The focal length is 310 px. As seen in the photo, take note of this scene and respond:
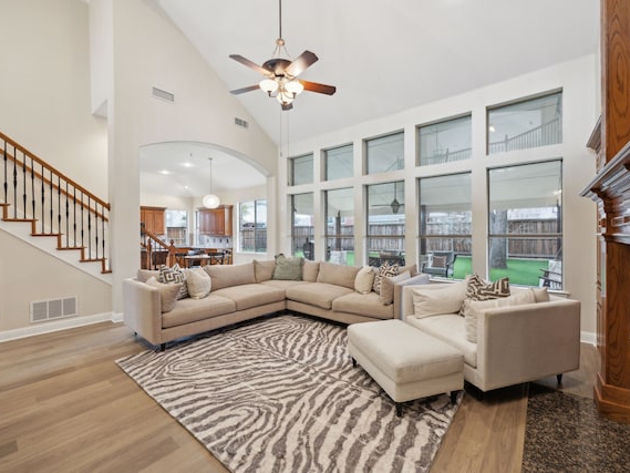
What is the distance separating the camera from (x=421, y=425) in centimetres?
207

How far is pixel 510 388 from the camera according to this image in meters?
2.58

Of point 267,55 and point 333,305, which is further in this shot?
point 267,55

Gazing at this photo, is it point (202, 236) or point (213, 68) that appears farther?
point (202, 236)

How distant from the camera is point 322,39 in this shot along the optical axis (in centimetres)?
461

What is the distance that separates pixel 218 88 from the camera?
6086 mm

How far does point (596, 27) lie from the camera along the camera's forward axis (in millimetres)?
3222

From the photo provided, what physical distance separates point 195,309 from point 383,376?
2.36 metres

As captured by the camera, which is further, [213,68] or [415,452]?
[213,68]

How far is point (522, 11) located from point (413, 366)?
12.9 ft

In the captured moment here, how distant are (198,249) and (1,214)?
512cm

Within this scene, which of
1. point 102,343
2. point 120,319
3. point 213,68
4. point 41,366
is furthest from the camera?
point 213,68

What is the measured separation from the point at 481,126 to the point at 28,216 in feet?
22.9

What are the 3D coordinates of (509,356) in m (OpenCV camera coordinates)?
(1.48, 0.91, 2.28)

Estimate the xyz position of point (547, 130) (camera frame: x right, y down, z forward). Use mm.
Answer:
(3050, -1393, 3941)

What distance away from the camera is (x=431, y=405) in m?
2.31

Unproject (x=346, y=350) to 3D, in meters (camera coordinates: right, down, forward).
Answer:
(0.35, 1.26, 3.40)

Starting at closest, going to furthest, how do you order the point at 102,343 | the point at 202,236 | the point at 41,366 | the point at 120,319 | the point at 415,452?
the point at 415,452
the point at 41,366
the point at 102,343
the point at 120,319
the point at 202,236

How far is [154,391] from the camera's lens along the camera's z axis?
2.60m

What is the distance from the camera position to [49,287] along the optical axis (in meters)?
4.27

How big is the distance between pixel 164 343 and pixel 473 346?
10.3 ft

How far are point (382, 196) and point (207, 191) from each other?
714cm

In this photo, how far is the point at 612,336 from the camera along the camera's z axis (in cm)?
211
